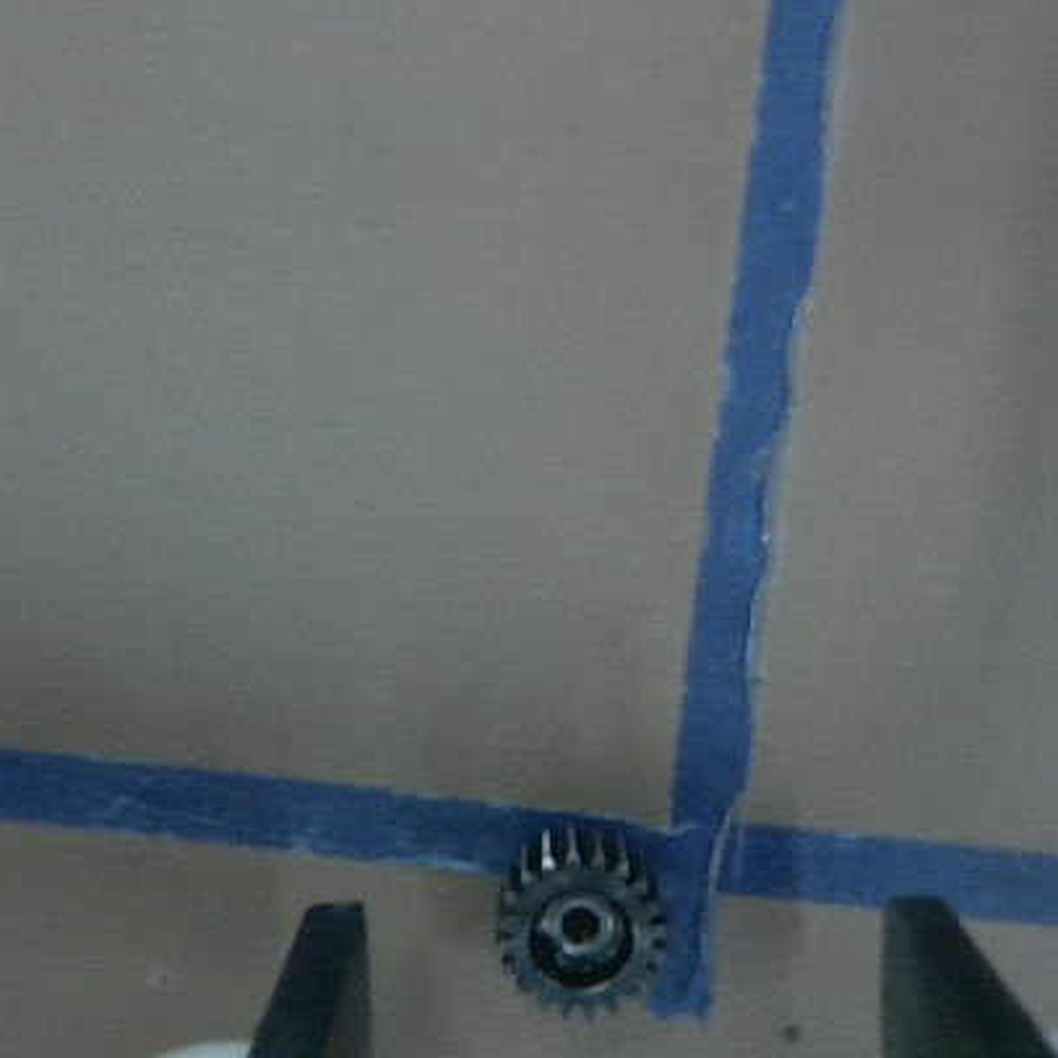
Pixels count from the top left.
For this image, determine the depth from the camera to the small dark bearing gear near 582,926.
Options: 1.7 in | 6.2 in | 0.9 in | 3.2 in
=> 6.2 in
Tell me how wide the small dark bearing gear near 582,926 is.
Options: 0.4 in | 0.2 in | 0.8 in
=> 0.8 in
